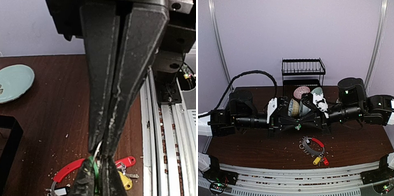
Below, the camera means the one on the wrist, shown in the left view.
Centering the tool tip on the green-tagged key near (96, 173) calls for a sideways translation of 1 mm left.
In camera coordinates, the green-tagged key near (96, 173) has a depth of 76 mm.
